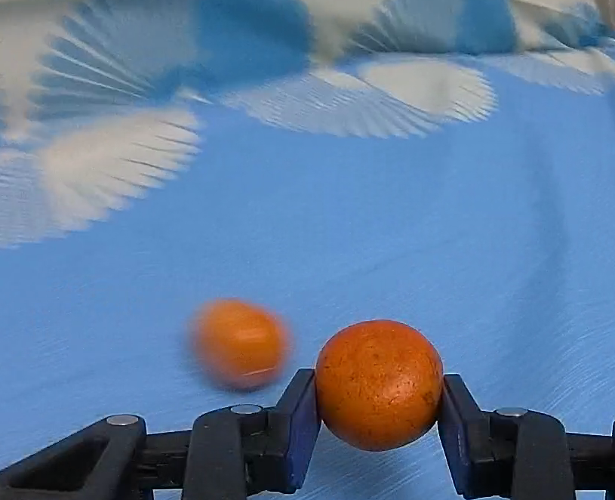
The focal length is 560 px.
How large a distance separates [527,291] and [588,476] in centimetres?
18.8

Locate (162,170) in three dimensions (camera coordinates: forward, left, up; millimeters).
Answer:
(360, 96, 52)

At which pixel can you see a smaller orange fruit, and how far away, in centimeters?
[379, 386], 12.1 centimeters

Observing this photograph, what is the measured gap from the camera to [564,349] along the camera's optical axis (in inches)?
8.95

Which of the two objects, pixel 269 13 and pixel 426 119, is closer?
pixel 426 119

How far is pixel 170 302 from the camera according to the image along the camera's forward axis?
254mm

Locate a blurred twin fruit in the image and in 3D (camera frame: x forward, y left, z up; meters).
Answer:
[240,344], at (0.212, 0.026, -0.036)

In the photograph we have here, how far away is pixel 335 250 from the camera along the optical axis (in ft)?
0.948

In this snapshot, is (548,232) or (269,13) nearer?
(548,232)

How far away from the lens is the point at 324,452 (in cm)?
18.8

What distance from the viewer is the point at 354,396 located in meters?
0.121

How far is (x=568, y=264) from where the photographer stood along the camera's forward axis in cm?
27.8

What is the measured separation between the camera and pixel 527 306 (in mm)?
252

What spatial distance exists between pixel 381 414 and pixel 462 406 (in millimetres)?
19

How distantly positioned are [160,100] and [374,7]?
0.234m

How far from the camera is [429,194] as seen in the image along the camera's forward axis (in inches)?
13.26

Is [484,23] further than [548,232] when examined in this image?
Yes

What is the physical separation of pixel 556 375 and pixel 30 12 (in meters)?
0.443

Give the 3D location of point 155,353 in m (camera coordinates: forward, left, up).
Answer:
(0.227, 0.064, -0.043)
